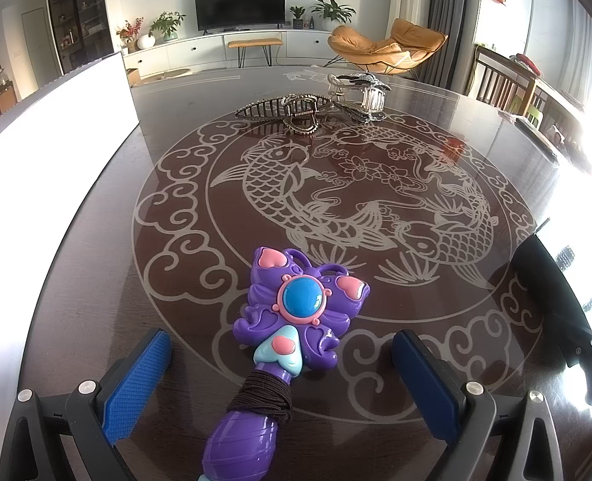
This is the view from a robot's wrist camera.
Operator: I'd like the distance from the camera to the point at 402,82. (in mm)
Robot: 418 mm.
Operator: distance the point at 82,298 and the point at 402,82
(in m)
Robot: 0.571 m.
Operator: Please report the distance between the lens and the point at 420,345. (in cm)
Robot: 9.2 cm.
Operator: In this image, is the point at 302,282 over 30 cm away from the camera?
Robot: No.
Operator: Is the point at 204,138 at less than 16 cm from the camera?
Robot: No.
